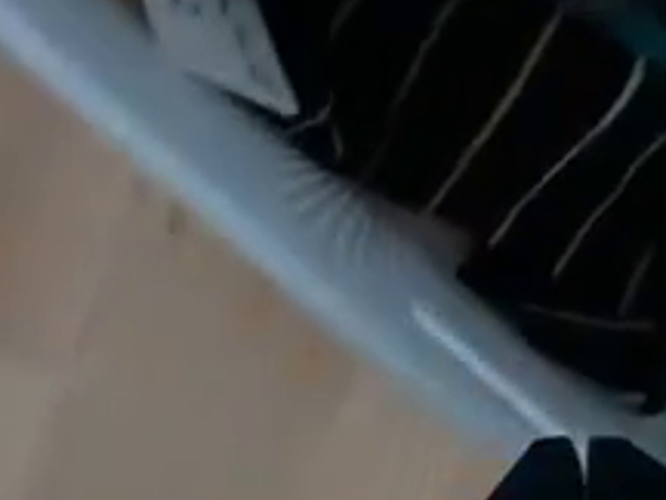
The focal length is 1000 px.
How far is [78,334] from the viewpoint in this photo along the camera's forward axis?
33.2 cm

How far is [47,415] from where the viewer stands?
333mm

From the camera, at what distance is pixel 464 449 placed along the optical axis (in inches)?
13.28

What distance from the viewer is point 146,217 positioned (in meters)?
0.331

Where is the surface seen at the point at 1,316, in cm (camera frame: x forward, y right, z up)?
(33.1, -10.2, -2.1)

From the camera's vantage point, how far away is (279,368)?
1.097ft

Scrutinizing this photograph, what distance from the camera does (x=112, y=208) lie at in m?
0.330

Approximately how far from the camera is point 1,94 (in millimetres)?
327

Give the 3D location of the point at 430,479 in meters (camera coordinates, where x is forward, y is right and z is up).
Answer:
(0.337, 0.034, -0.079)

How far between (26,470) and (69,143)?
10.5 cm

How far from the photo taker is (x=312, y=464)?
0.336 meters
